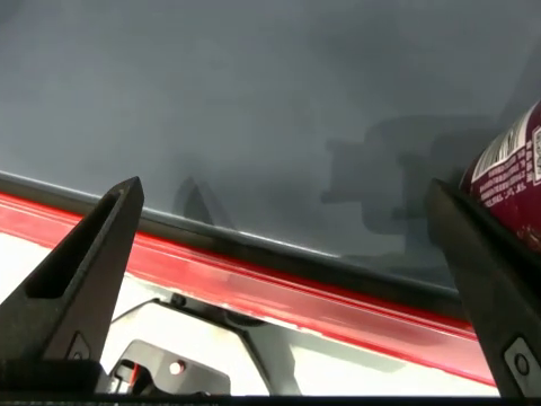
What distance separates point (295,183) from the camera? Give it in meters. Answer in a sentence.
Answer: From the viewpoint of this photo, point (295,183) is 0.145 meters away.
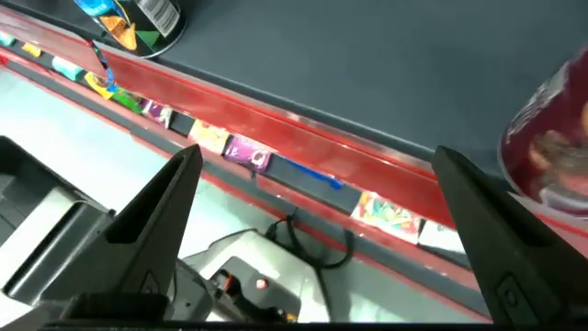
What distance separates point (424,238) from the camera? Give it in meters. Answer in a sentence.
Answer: From the viewpoint of this photo, point (424,238) is 0.550 meters away.
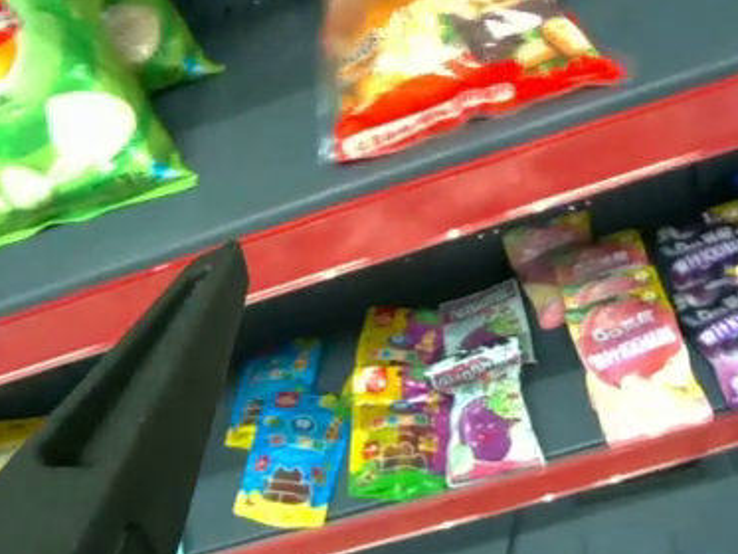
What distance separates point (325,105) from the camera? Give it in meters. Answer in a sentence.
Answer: From the viewpoint of this photo, point (325,105) is 0.427 meters away.
